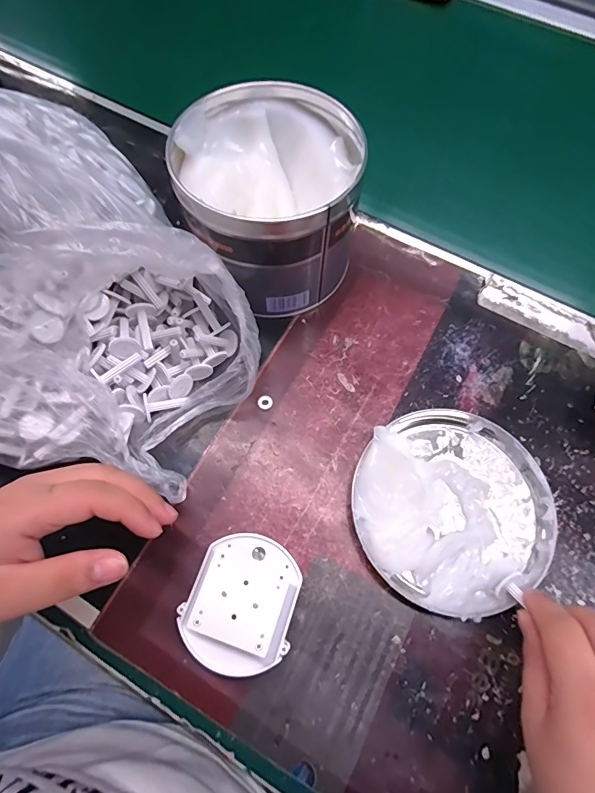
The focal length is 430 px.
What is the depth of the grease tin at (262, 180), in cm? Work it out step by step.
Endpoints: (268, 80), (268, 319)
Real size ≈ 17.9 cm
Size in pixels = 319 - 80 = 239 px
Depth = focal length × real size / size in pixels = 430 × 17.9 / 239 = 32.2 cm
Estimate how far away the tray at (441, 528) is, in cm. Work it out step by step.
Endpoints: (453, 410), (453, 619)
Real size ≈ 13.4 cm
Size in pixels = 619 - 410 = 209 px
Depth = focal length × real size / size in pixels = 430 × 13.4 / 209 = 27.6 cm
